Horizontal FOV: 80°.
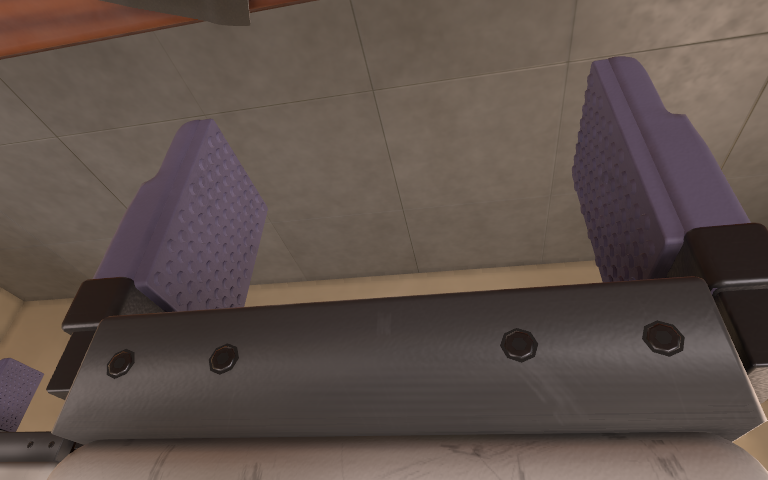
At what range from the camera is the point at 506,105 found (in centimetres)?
151.5

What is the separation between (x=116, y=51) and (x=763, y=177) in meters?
2.293

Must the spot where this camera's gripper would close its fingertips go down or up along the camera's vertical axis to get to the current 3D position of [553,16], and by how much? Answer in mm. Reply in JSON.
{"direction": "up", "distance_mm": 593}

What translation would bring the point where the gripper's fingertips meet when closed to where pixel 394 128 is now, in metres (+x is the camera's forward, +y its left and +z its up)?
(1.482, -0.032, 0.364)

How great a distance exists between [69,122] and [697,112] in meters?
2.158

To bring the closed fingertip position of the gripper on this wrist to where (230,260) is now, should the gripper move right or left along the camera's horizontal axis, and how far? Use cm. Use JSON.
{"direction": "left", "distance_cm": 4.6}

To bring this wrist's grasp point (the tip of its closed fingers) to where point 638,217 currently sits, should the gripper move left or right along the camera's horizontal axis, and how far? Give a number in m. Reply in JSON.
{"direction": "right", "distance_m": 0.042}

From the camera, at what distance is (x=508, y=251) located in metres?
2.168

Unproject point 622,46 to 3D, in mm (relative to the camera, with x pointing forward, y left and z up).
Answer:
(1336, -693, 562)

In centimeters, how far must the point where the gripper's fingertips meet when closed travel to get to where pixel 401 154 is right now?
160.5

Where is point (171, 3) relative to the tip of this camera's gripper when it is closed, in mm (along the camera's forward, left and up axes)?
(297, 201, 193)

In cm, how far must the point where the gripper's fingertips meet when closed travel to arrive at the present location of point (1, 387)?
43.4

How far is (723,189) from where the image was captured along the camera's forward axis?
0.077 meters

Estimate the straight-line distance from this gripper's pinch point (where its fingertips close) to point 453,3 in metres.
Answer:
1.301

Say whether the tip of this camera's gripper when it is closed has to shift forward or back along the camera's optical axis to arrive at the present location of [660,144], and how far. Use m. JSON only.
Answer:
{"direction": "back", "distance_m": 0.043}

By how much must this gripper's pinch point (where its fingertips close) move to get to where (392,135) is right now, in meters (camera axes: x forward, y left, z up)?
(1.507, -0.026, 0.346)

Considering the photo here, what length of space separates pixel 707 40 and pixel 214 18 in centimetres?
143.9

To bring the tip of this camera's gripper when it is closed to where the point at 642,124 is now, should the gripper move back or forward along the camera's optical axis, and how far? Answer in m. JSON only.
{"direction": "back", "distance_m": 0.039}

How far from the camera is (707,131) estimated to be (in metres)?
1.566

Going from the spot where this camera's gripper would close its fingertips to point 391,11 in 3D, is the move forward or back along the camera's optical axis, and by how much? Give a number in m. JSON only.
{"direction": "forward", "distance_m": 1.153}
